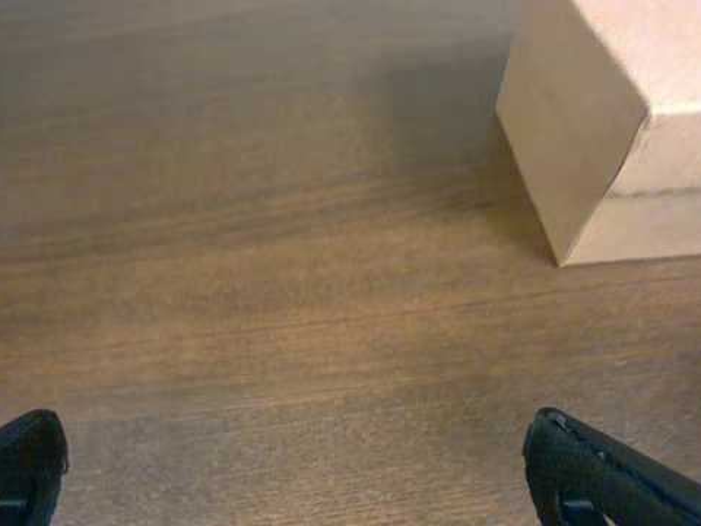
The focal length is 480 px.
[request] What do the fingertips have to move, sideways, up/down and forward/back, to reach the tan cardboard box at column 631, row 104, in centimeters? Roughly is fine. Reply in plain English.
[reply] The displacement from the fingertips to the tan cardboard box at column 631, row 104 in the end-effector frame is 12 centimeters right, 5 centimeters up and 11 centimeters forward.
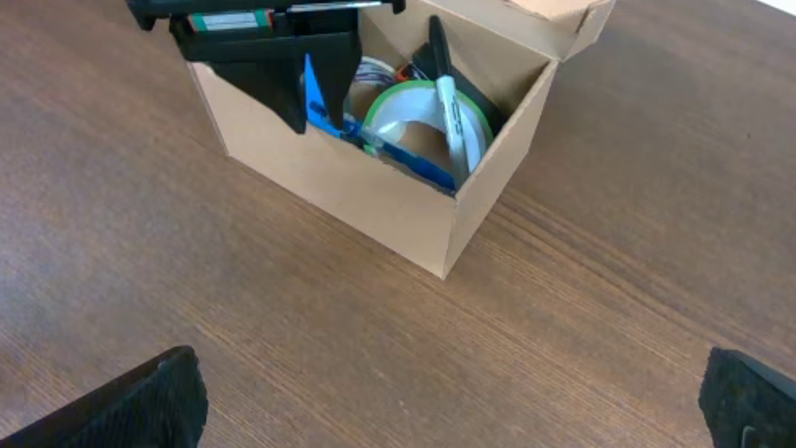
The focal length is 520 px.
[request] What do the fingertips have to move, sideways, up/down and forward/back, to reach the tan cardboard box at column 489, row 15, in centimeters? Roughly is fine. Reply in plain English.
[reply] The displacement from the fingertips to the tan cardboard box at column 489, row 15 in the end-effector frame is 2 centimeters right, 2 centimeters up and 33 centimeters forward.
